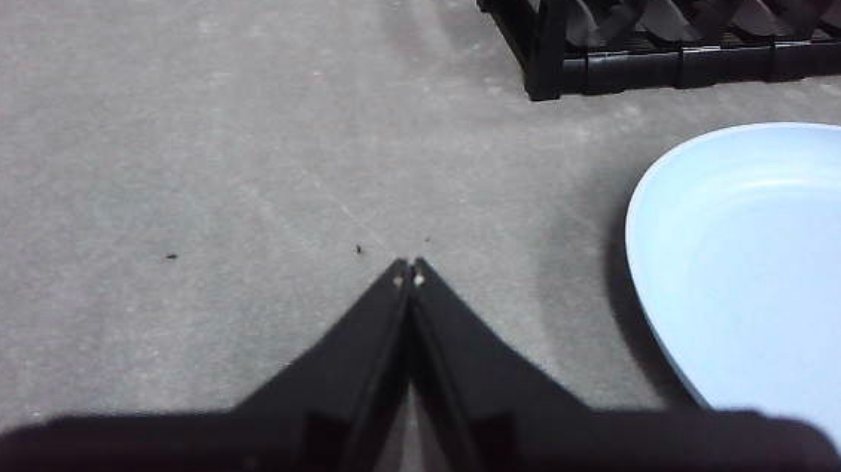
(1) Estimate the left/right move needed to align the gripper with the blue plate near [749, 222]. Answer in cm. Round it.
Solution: Roughly 14 cm right for the blue plate near [749, 222].
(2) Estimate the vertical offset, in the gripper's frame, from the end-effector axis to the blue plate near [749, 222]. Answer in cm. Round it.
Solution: The gripper's vertical error to the blue plate near [749, 222], expressed in its own frame, is 6 cm down.
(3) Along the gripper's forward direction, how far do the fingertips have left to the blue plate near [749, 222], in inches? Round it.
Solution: Approximately 6 in.
